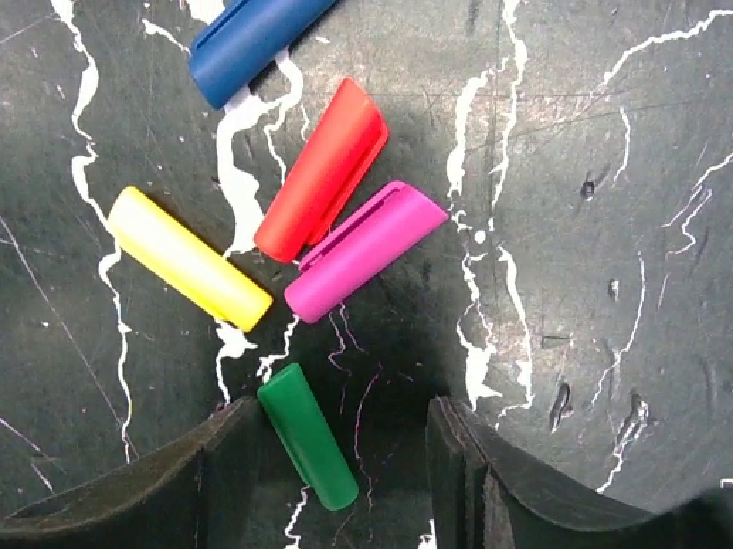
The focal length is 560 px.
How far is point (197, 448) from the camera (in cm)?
10.0
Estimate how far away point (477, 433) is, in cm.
11.1
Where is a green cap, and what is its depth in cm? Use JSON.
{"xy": [288, 400], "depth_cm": 14.1}
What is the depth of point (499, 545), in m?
0.074
